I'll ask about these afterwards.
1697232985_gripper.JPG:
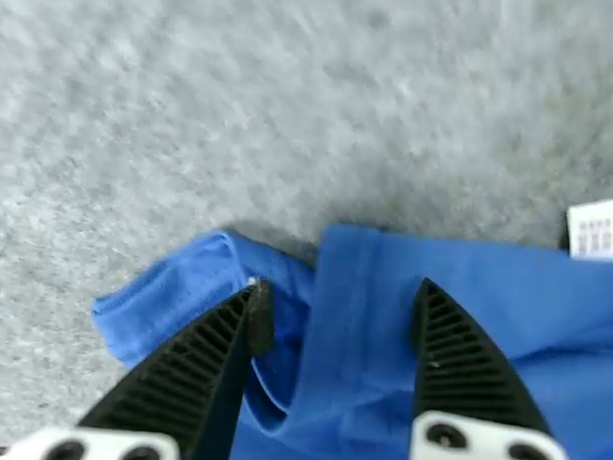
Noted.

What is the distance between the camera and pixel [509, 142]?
12.8 centimeters.
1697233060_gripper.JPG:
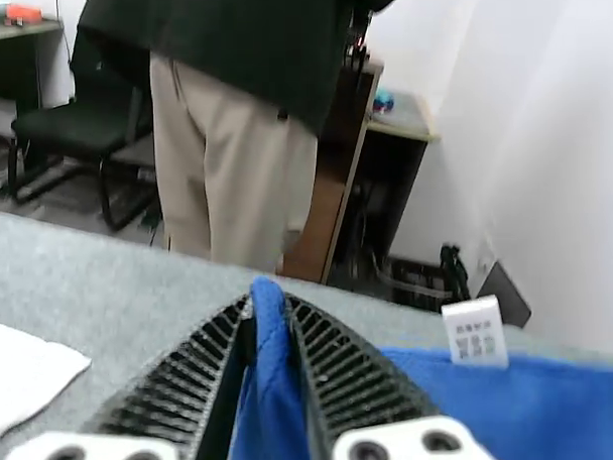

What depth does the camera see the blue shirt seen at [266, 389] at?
11.5 centimeters.
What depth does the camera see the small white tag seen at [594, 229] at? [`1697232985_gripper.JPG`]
13.7 centimeters.
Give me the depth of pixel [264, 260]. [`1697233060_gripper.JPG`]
86.1 centimeters.
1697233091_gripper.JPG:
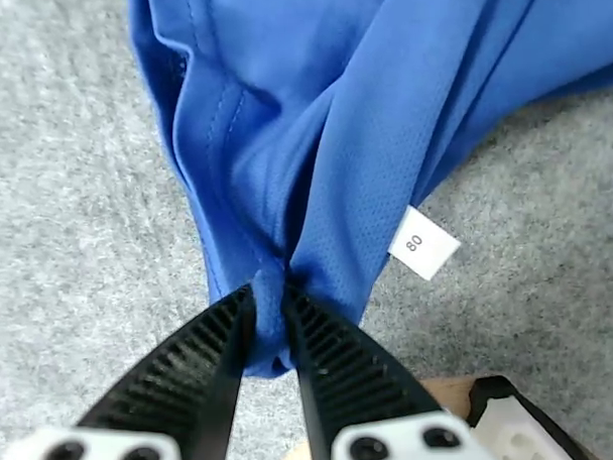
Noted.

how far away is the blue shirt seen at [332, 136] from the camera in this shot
12.8 centimeters.
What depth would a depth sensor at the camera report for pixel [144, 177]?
16.1 centimeters.
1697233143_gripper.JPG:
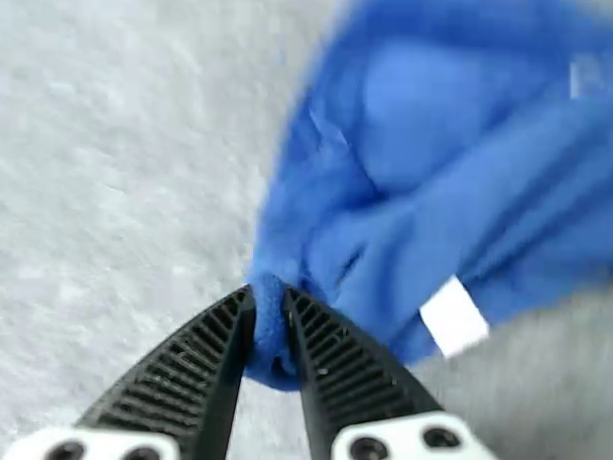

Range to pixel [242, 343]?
11.6 centimeters.
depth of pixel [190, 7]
17.1 centimeters.
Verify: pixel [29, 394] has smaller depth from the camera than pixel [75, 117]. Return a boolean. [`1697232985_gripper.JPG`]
False
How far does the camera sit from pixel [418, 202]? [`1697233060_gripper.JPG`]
155.7 centimeters.
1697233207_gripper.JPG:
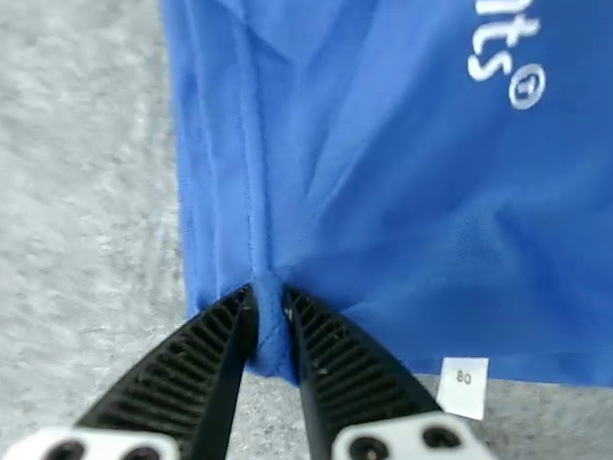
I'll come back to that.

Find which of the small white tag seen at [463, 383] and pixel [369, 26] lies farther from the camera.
The small white tag seen at [463, 383].
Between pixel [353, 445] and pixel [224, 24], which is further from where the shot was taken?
Pixel [224, 24].
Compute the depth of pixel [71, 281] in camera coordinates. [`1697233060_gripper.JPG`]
60.2 centimeters.
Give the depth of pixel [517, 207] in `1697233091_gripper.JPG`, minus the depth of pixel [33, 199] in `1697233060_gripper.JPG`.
-175.0 centimeters.
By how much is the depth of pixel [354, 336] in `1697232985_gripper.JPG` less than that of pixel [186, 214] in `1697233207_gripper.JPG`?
2.4 centimeters.
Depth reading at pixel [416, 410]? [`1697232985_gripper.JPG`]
8.4 centimeters.
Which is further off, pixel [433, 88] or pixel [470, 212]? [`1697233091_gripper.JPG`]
Pixel [470, 212].
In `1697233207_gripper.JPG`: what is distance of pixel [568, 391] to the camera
19.1 centimeters.
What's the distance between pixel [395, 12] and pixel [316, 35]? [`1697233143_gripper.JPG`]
3.0 centimeters.
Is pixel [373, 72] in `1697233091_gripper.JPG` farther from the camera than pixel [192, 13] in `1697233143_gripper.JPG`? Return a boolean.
False
